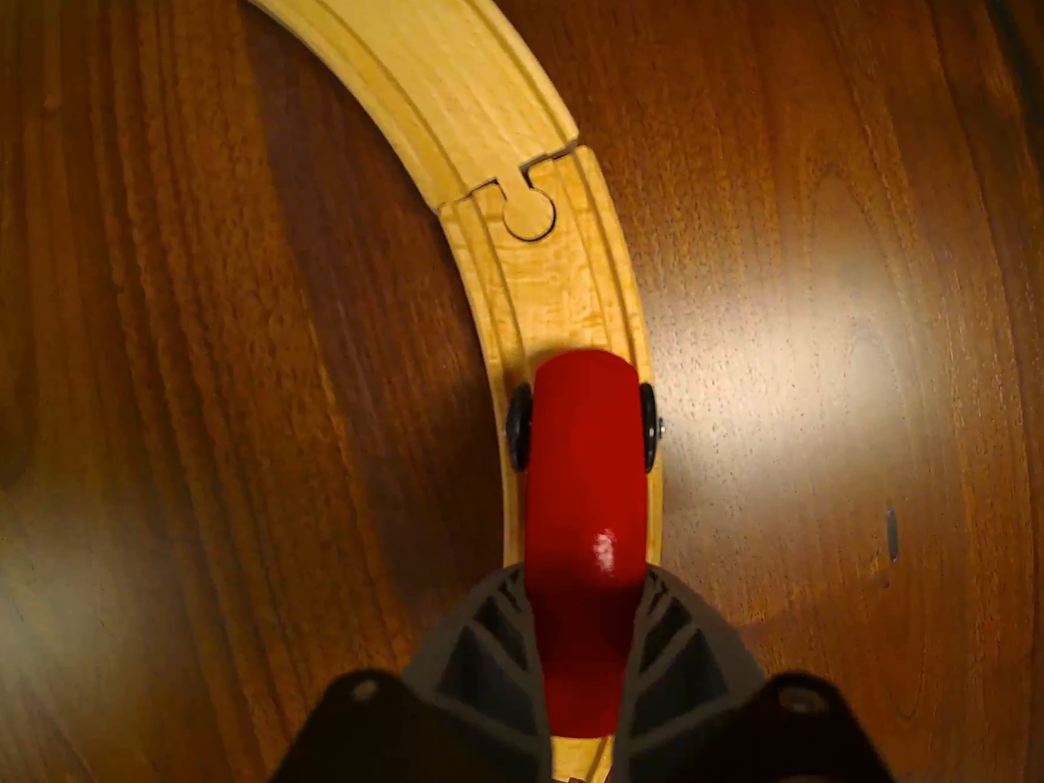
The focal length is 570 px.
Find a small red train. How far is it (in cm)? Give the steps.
Position in the image: (582, 461)
Endpoints: (524, 549), (646, 537)
Size in pixels = sqrt((646 - 524)^2 + (549 - 537)^2) = 123 px
Real size ≈ 2.4 cm
Depth = focal length * real size / size in pixels = 570 * 2.4 / 123 = 11.1 cm
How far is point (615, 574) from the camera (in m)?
0.107
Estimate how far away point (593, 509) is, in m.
0.107
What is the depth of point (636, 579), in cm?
11.0
